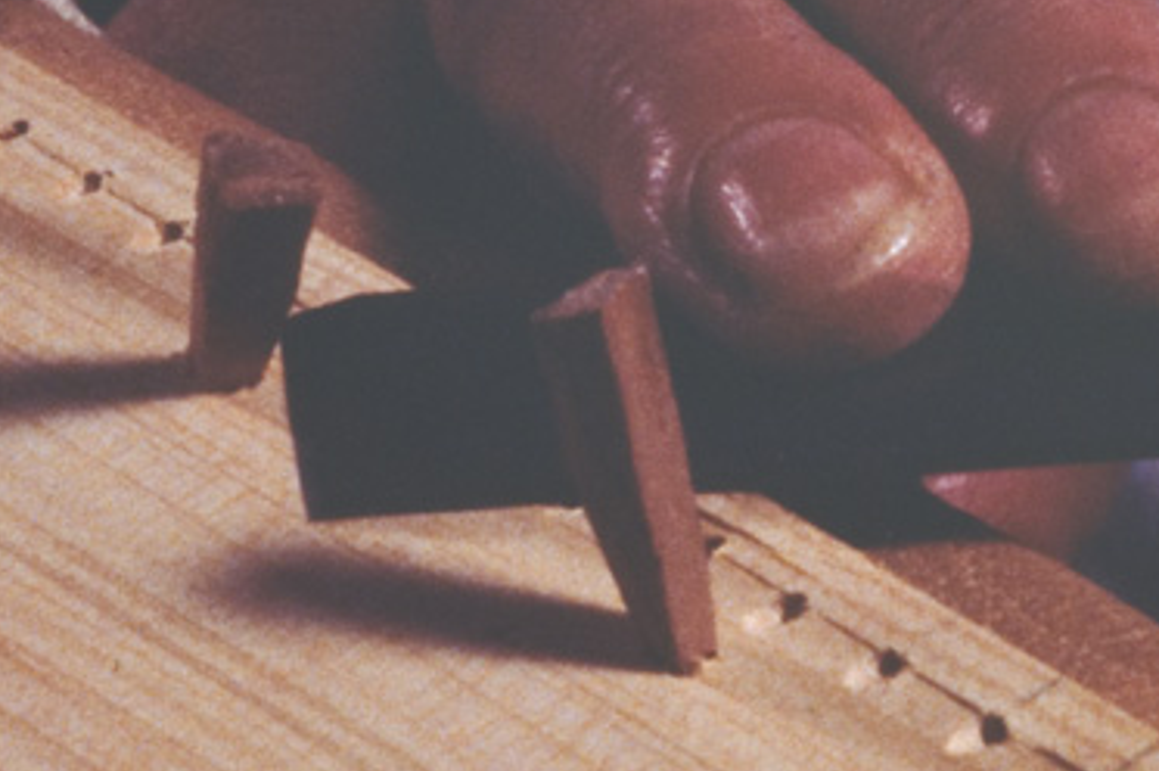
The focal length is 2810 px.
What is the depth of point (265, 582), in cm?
25.7
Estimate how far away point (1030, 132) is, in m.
0.294
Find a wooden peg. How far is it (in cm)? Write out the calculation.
Position in the image: (632, 458)
Edges: (585, 284), (685, 673)
Span in pixels = √((685 - 585)² + (673 - 284)²) = 402 px
Actual span ≈ 3.4 cm
Distance from the camera = focal length × actual span / span in pixels = 2810 × 3.4 / 402 = 23.8 cm
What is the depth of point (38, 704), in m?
0.246
